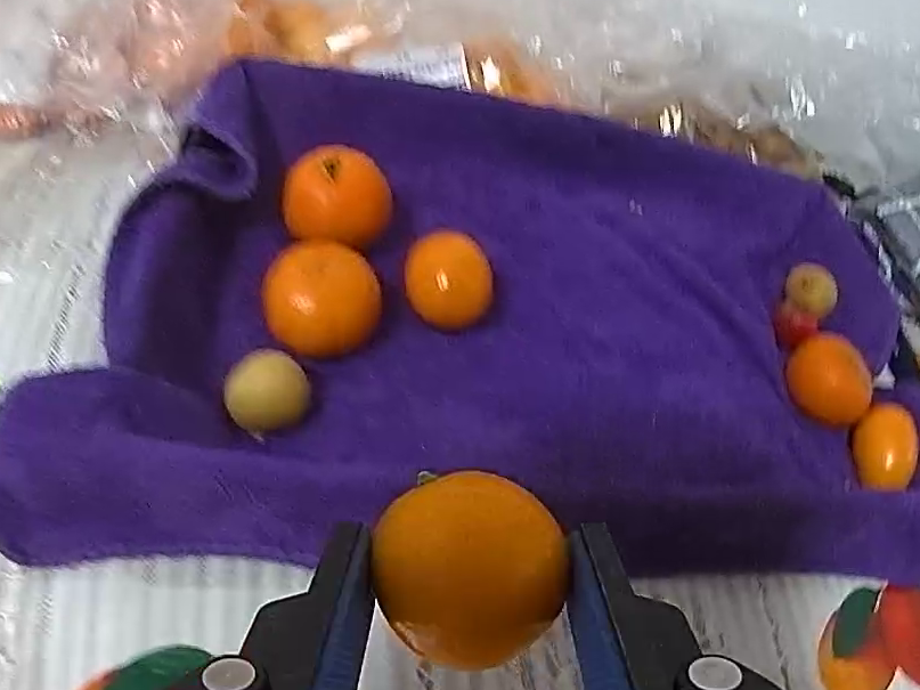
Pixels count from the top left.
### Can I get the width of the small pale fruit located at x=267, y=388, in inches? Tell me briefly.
About 1 inch, judging by the image.

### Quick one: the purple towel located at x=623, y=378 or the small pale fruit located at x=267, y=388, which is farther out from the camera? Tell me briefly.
The purple towel sits farther back.

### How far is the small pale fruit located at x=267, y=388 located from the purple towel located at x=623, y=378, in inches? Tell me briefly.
About 5 inches.

